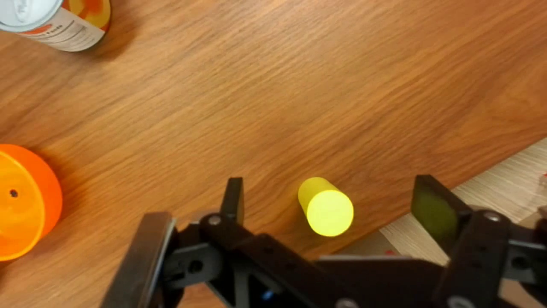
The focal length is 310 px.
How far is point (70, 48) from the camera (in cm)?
24.6
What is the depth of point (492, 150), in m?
0.261
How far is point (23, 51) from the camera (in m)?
0.255
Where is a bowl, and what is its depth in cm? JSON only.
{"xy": [50, 201], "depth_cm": 24.2}
